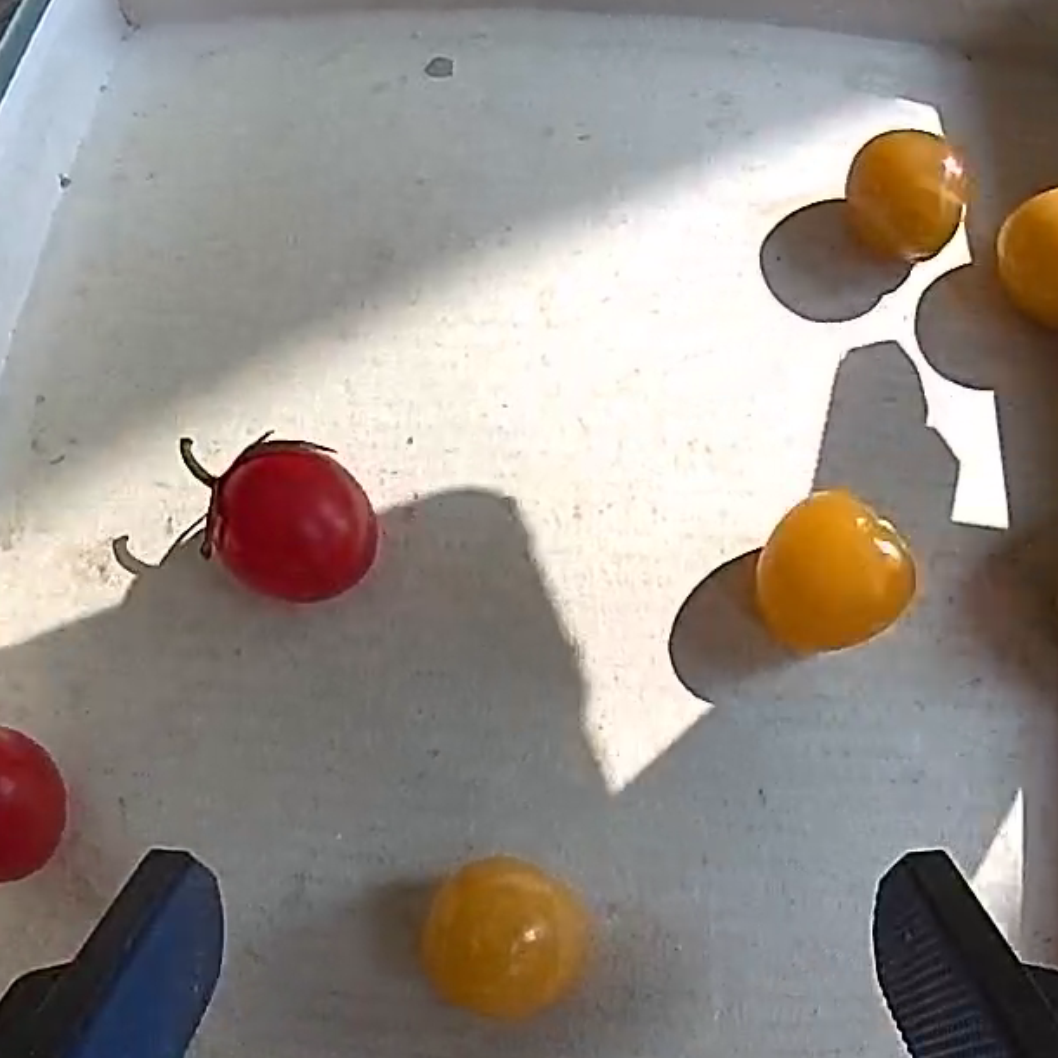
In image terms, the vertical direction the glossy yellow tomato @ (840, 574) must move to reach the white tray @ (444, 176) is up.
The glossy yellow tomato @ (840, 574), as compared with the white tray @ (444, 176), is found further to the right in the image.
